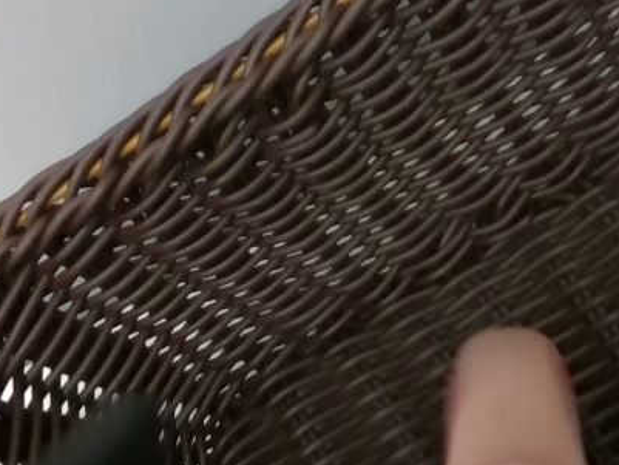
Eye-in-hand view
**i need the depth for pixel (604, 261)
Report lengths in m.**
I'd estimate 0.253 meters.

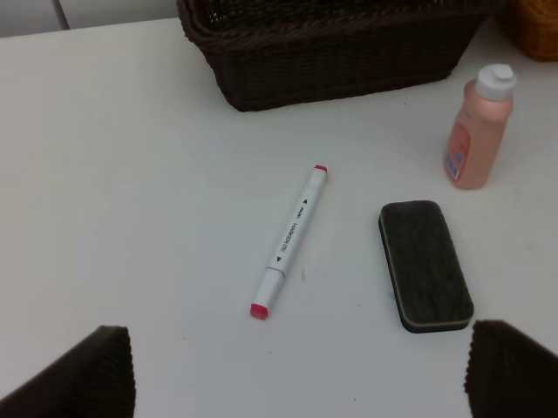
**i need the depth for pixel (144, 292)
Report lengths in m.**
I'd estimate 0.434 meters.

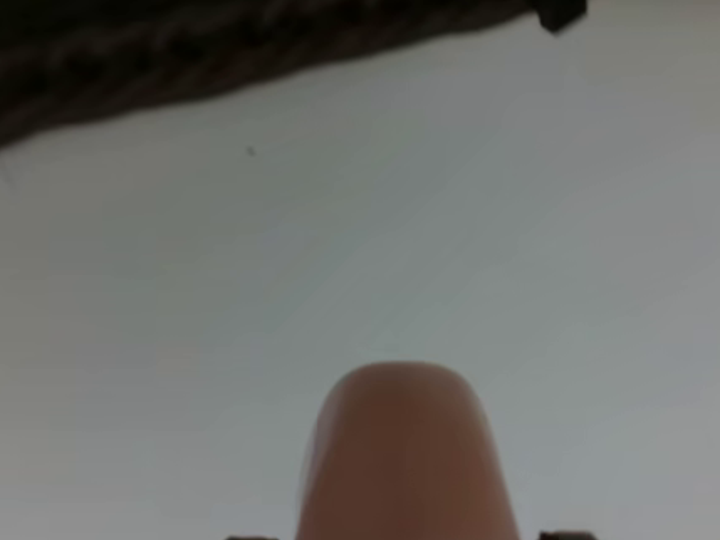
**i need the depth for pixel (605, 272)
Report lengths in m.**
I'd estimate 0.306 meters.

